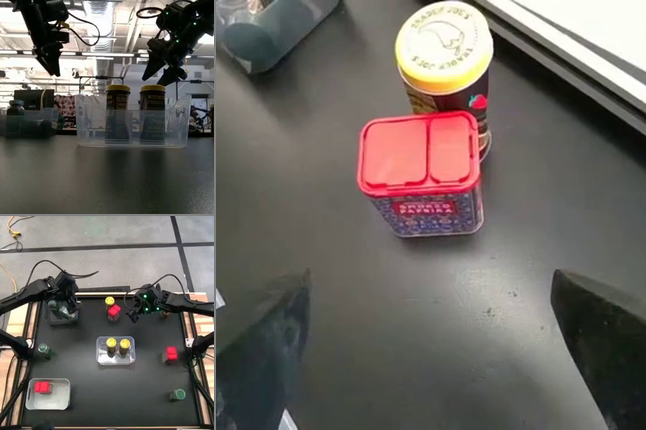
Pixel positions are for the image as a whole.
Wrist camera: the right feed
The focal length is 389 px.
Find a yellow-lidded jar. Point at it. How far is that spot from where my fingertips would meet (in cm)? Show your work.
Where the fingertips would meet: at (435, 283), depth ≈ 10.9 cm
Yellow-lidded jar: at (445, 60), depth ≈ 19.3 cm
Forward = object depth − fingertip depth = 19.3 − 10.9 = 8.4 cm
Right of the fingertips ≈ 1.4 cm
Down from the fingertips ≈ -9.7 cm
Straight-line distance = √(forward² + right² + down²) = √(8.4² + 1.4² + (-9.7)²) = 12.9 cm
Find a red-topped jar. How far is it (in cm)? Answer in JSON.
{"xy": [418, 173], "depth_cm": 20.3}
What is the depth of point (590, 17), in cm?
31.0
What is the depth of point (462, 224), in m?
0.25
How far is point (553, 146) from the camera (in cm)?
28.1
